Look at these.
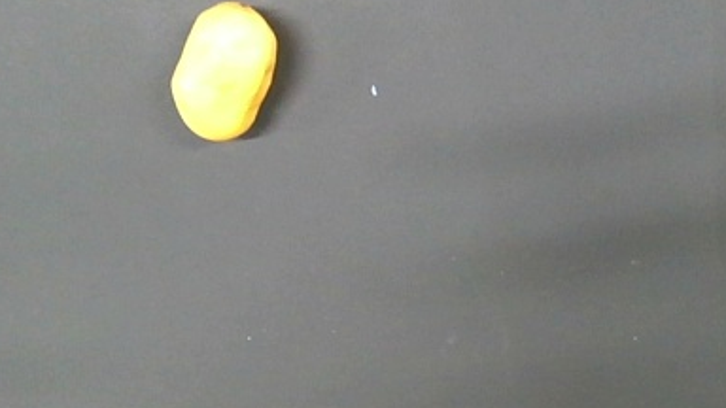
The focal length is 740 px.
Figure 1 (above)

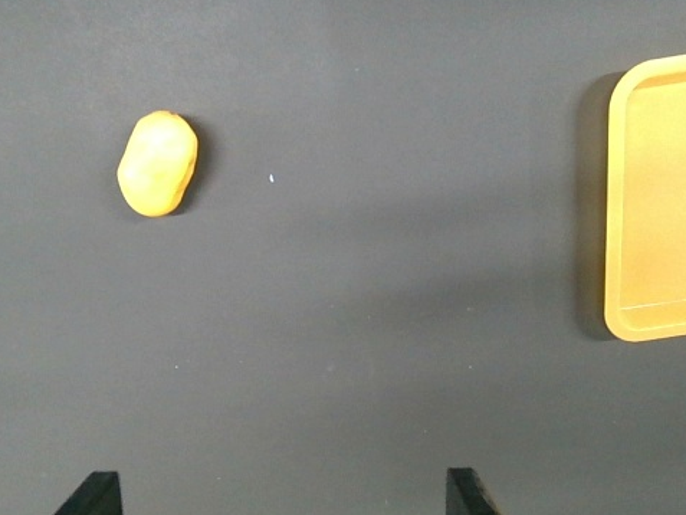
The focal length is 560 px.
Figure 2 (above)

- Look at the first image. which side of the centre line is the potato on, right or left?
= left
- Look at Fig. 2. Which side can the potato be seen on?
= left
